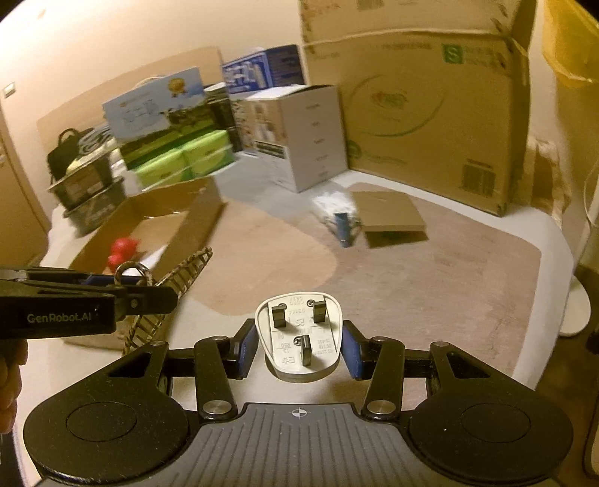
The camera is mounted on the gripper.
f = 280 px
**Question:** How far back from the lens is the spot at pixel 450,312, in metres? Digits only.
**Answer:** 0.256

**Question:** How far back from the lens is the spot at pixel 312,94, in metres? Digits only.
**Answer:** 0.423

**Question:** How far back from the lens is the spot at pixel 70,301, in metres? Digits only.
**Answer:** 0.098

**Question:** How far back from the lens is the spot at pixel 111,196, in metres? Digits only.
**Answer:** 0.605

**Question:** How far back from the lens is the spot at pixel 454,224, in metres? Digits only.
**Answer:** 0.358

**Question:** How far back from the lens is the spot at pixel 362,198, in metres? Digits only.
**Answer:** 0.378

